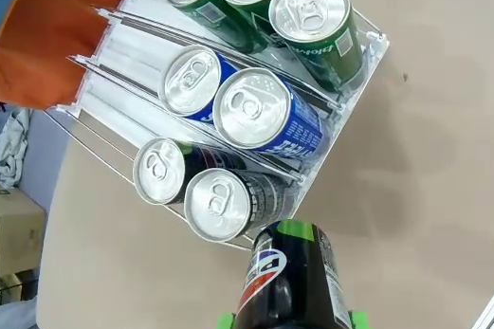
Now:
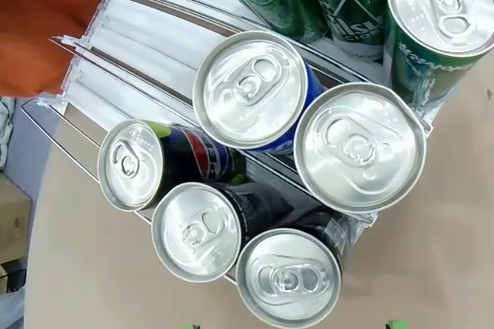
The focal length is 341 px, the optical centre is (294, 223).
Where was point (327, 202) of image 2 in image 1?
[233, 144]
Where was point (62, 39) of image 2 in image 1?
[76, 58]
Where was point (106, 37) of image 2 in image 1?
[110, 55]
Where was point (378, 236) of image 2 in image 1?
[318, 199]
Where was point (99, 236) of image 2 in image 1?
[103, 216]
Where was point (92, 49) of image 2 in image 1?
[100, 66]
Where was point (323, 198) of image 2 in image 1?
[231, 142]
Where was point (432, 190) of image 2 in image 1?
[360, 159]
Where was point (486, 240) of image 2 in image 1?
[412, 199]
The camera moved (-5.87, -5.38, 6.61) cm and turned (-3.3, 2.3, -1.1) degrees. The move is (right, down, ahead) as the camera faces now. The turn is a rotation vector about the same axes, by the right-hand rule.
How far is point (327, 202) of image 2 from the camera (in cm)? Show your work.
In image 1: (233, 144)
Lens distortion: small
Corrected for the turn = (233, 144) rotated by (3.3, -2.3, 1.1) degrees = (219, 121)
Shift in x = 219 - 327 = -108 px
Pixels from centre = 219 - 294 = -75 px
Depth = (focal length * move right - pixels from centre * move ahead) / shift = (341 * (-5.87) - (-75) * 6.61) / (-108) = (-2001.67 - (-495.75)) / (-108) = -1505.92 / (-108) = 13.9 cm
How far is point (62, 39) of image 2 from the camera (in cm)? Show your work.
In image 1: (76, 58)
Lens distortion: too large to triangulate
Depth by eye ~ 28.0 cm
